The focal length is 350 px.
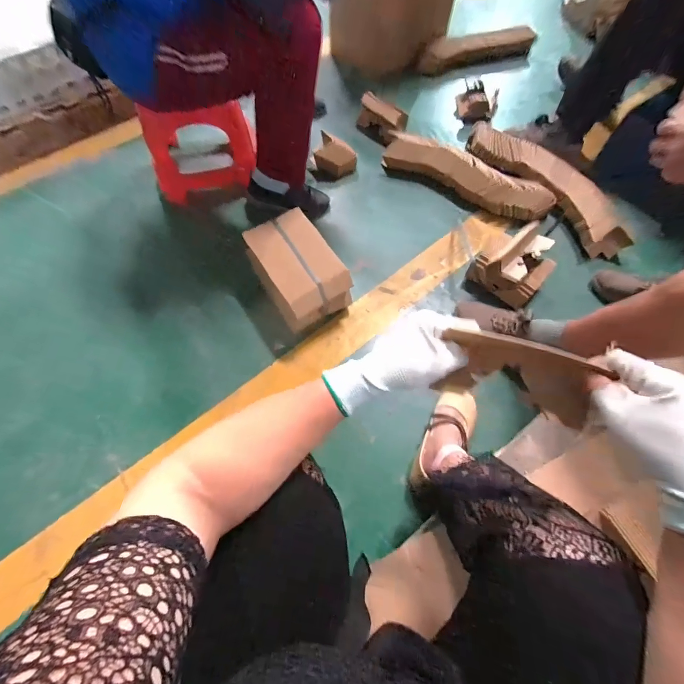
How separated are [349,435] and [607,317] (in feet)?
1.791

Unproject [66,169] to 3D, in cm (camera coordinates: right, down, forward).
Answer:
(-83.2, -52.1, 104.5)

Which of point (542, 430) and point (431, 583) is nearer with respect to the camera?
point (431, 583)

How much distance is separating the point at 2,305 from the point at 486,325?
1358 millimetres

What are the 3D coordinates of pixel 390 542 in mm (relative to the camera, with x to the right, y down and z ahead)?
(95, 391, 673)

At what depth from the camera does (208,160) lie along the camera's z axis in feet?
3.698

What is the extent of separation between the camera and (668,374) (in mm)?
274

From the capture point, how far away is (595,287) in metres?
0.973

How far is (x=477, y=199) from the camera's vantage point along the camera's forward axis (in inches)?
42.33

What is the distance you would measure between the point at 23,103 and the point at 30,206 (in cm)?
34.0

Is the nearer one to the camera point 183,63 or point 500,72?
point 183,63

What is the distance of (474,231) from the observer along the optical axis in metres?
1.031

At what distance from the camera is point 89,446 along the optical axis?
2.512 ft

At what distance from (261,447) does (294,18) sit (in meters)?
0.863

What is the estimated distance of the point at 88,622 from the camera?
16.6 cm

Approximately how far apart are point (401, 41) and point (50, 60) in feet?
3.658

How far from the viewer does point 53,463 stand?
737 millimetres

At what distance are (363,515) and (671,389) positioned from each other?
1.948 ft

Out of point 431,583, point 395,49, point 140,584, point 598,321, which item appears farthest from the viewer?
point 395,49

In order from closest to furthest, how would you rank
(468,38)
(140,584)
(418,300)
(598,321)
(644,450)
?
(140,584) < (644,450) < (598,321) < (418,300) < (468,38)

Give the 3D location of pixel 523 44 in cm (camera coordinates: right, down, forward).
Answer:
(77.1, -126.3, 146.7)

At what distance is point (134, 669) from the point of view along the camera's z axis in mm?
160

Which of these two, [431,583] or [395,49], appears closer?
[431,583]
